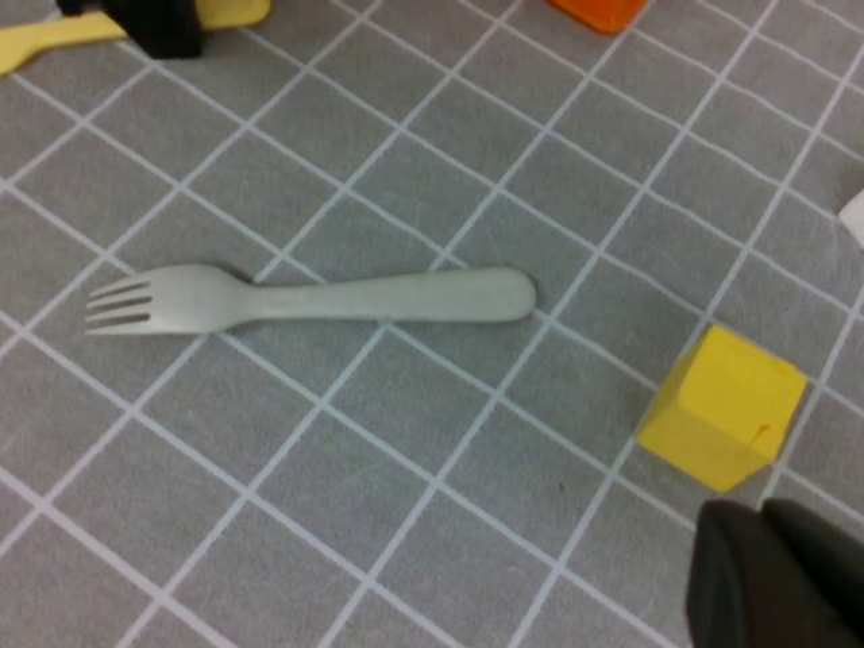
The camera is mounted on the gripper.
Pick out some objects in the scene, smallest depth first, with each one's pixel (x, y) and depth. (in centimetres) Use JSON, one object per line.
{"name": "yellow cube", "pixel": [724, 412], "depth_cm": 25.7}
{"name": "white object", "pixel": [188, 299], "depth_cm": 27.4}

